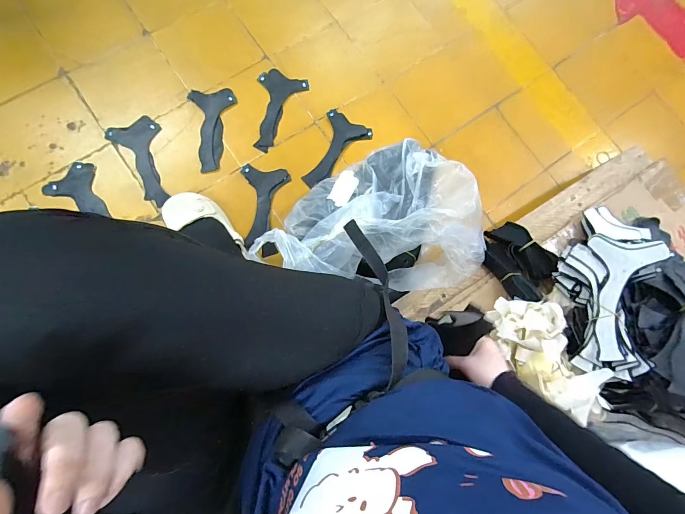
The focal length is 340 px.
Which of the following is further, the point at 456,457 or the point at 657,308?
the point at 657,308

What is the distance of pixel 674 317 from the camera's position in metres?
0.497

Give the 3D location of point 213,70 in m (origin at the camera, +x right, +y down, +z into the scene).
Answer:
(-0.293, -0.424, 0.761)

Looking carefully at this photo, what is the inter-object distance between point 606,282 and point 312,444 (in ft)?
1.675

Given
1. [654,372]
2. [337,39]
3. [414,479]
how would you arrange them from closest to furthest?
[414,479] → [654,372] → [337,39]

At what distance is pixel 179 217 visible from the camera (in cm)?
64.0

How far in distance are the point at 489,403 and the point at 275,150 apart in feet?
2.115

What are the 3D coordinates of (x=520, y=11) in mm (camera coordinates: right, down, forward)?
(463, -639, 872)

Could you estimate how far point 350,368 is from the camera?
15.21 inches

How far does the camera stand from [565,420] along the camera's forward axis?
1.312 ft

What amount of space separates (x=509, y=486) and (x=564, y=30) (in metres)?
1.089

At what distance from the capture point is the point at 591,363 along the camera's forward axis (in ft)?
1.655

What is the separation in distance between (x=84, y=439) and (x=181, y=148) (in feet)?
2.183

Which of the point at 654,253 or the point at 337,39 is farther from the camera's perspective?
the point at 337,39

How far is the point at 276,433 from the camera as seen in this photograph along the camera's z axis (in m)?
0.345

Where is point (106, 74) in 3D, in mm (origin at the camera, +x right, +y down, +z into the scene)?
(-517, -401, 735)

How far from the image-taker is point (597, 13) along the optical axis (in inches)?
34.48

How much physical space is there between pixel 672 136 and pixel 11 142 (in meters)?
1.560

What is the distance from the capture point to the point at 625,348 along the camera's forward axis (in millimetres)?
494

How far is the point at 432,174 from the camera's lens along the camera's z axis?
0.656 m

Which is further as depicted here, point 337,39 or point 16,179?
point 337,39

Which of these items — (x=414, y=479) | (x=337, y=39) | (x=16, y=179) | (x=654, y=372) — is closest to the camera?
(x=414, y=479)

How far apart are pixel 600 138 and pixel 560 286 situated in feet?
1.625
